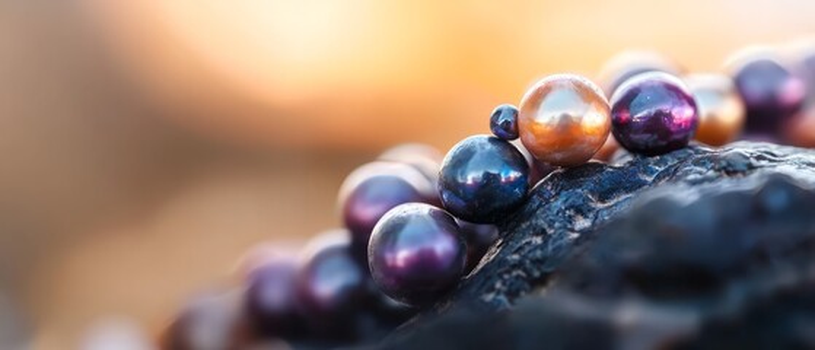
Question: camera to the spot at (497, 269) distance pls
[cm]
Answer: The estimated depth of the spot at (497, 269) from the camera is 12 centimetres.

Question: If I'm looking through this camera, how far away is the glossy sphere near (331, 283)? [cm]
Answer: Measured from the camera, the glossy sphere near (331, 283) is 14 centimetres away.

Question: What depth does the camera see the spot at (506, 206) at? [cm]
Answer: From the lens, the spot at (506, 206) is about 12 centimetres away.

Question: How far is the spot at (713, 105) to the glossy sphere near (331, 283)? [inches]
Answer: The real-world distance between the spot at (713, 105) and the glossy sphere near (331, 283) is approximately 2 inches.

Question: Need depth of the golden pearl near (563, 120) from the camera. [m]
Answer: Looking through the camera, the golden pearl near (563, 120) is about 0.12 metres away.

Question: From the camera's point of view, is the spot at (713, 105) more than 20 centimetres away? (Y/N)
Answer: N

